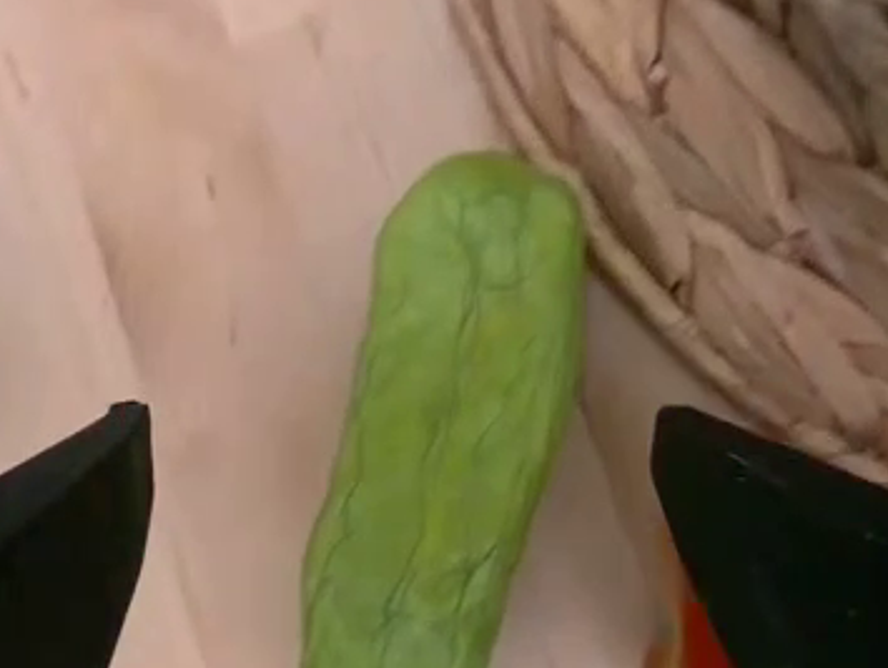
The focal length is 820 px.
Projected onto the approach axis, the distance from the fingertips to the wicker basket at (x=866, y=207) comes to 0.06 m.
For alignment with the wicker basket, the direction of travel is right.
The along-axis distance from the fingertips to the green cucumber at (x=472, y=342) works out to 0.03 m.
